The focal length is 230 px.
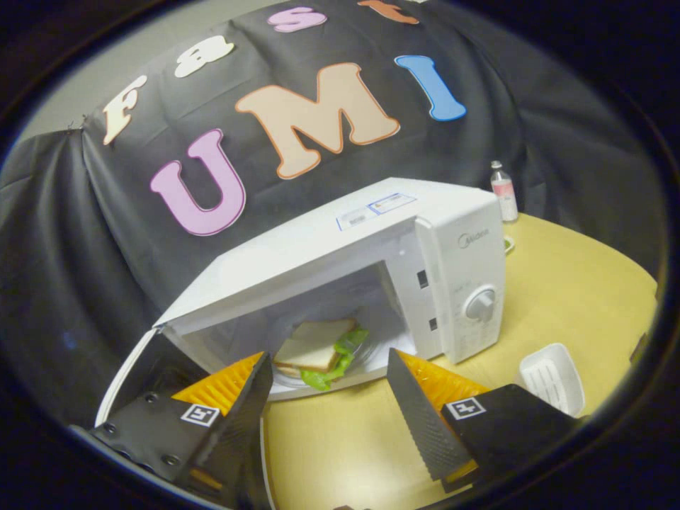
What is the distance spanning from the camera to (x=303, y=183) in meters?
0.566

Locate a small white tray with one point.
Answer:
(552,375)

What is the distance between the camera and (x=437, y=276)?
7.95 inches

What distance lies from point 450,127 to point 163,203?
915 mm

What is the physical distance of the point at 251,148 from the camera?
1.654ft

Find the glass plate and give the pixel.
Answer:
(354,356)

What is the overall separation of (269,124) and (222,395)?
631mm

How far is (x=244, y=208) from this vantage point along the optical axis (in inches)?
22.30

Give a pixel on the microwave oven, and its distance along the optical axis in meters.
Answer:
[367,241], 0.188 meters

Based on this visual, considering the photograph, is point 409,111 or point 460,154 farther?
point 460,154

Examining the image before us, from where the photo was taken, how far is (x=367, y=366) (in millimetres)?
290

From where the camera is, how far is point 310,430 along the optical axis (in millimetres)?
238

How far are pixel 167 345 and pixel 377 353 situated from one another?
11.33 inches

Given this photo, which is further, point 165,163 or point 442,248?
point 165,163

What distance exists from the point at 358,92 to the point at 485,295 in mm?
630

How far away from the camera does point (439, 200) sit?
0.706 ft

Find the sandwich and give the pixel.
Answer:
(321, 350)

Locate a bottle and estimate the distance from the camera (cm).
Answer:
(502,190), 47.7 cm

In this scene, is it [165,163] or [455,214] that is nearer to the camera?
[455,214]

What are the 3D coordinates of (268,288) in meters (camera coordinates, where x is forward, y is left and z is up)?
(0.188, 0.062, -0.033)

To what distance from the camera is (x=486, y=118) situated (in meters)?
0.514

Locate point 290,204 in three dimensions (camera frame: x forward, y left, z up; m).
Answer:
(0.583, 0.129, 0.154)
